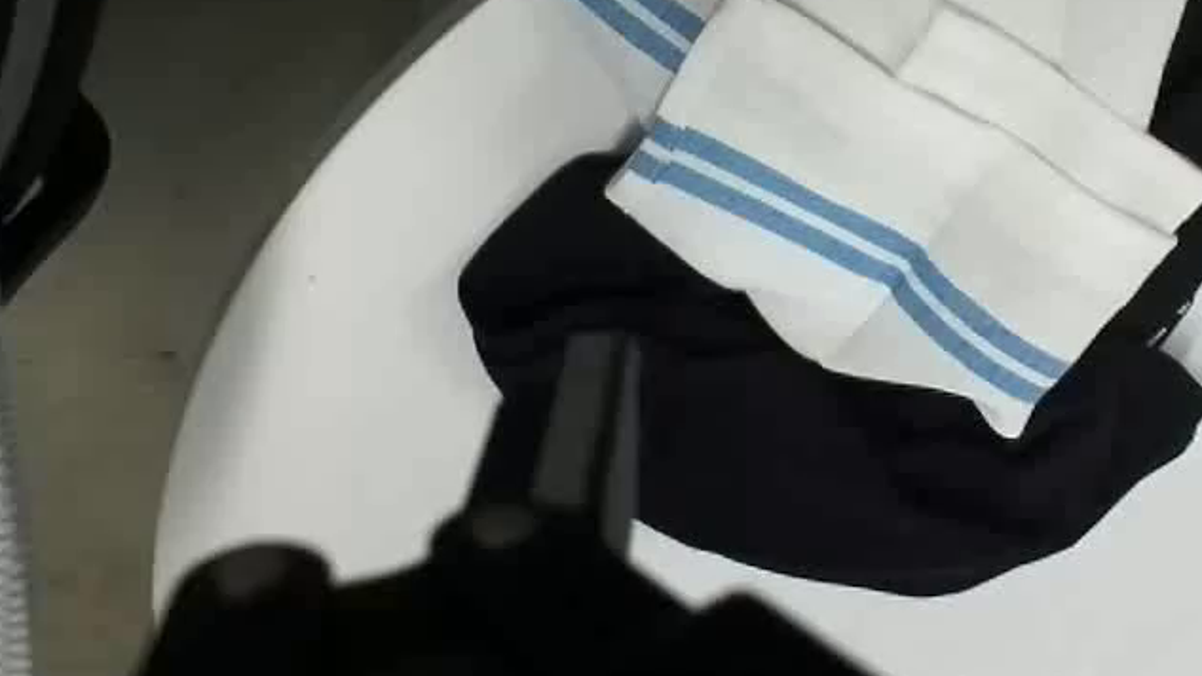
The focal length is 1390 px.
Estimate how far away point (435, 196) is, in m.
0.580
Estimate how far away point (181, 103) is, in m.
1.379
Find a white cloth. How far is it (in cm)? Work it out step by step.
Position in the image: (937, 264)
Endpoints: (661, 99), (1081, 347)
Apparent span = sqrt((1081 - 661)**2 + (347 - 99)**2) = 488 px
Physical span ~ 19.9 cm
Depth = focal length * physical span / apparent span = 1390 * 19.9 / 488 = 56.7 cm
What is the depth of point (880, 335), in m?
0.603
